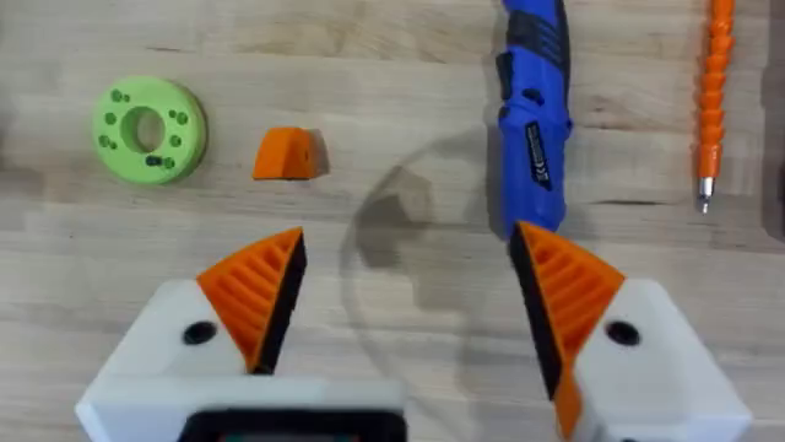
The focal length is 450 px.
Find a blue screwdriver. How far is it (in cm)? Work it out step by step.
Location: (532, 111)
Edge pixels: (498, 120), (570, 119)
Span in pixels = sqrt((570 - 498)^2 + (120 - 119)^2) = 72 px
Real span ≈ 5.3 cm
Distance = focal length * real span / span in pixels = 450 * 5.3 / 72 = 33.1 cm
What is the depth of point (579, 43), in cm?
36.3
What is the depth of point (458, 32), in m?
0.37
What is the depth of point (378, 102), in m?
0.37
